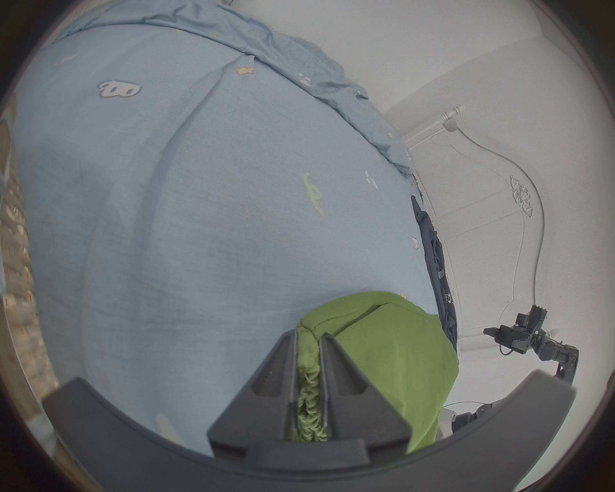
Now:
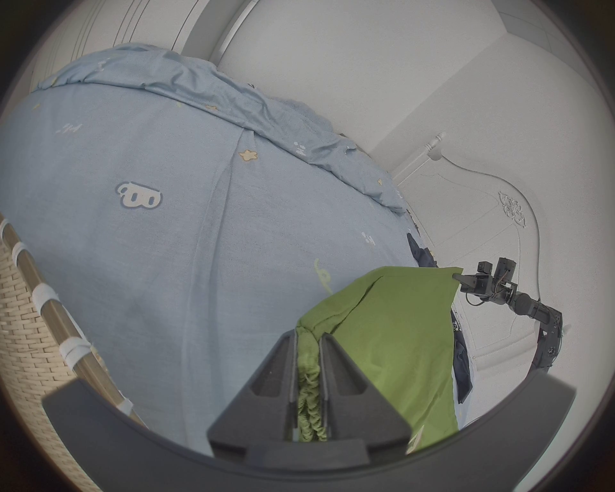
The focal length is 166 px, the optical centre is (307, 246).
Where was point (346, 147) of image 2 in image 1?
[356, 91]
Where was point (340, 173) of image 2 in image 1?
[346, 114]
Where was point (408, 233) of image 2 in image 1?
[413, 196]
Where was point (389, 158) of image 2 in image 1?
[402, 122]
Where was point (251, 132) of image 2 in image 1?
[251, 56]
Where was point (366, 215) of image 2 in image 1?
[370, 160]
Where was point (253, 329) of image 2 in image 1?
[208, 219]
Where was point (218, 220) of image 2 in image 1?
[195, 108]
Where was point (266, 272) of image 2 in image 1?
[241, 164]
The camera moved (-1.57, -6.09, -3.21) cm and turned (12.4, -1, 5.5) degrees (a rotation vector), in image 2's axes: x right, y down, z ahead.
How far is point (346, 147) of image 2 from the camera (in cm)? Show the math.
In image 1: (356, 91)
Lens distortion: too large to triangulate
Depth ~ 52.4 cm
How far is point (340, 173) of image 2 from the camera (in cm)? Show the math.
In image 1: (346, 114)
Lens distortion: too large to triangulate
Depth ~ 46.8 cm
